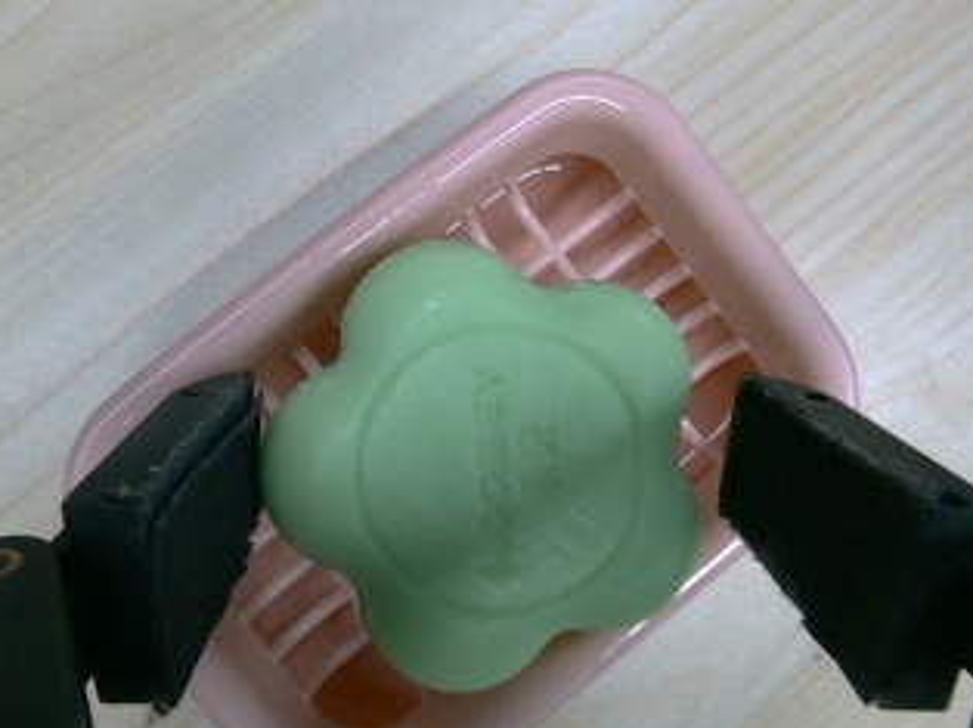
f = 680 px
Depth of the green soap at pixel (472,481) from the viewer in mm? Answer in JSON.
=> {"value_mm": 87}
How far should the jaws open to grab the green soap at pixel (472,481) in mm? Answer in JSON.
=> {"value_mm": 54}
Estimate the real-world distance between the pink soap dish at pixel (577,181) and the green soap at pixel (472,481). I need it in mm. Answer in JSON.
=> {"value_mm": 67}
